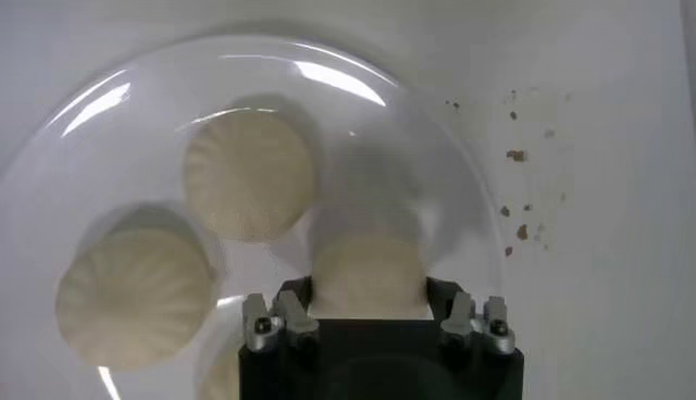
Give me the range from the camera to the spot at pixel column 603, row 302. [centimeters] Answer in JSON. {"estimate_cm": 26.2}
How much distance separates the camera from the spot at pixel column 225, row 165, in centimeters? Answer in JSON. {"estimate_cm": 21.0}
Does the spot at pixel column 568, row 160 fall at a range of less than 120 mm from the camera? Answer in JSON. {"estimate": false}
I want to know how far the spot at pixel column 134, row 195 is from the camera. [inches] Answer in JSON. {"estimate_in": 8.8}
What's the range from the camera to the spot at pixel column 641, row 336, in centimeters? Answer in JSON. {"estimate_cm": 26.4}
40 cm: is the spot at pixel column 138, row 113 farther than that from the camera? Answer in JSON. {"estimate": false}
